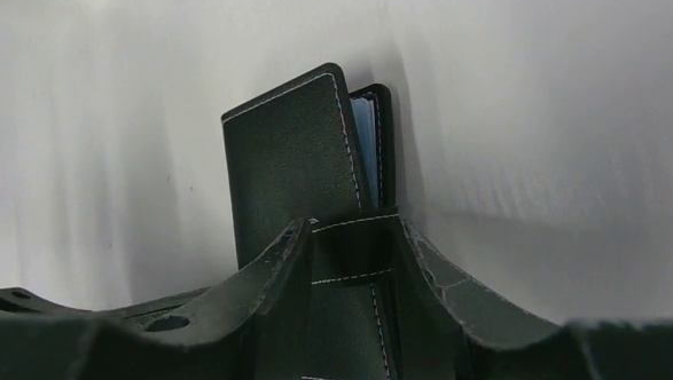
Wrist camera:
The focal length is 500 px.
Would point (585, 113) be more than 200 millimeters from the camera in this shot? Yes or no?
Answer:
no
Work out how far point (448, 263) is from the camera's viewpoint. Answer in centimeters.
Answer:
10.5 centimeters
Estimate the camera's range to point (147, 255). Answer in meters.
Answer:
0.266 meters
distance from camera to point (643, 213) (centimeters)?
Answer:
12.1 centimeters
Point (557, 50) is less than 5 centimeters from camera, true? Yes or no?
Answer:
no
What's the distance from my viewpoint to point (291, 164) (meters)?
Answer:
0.174 meters
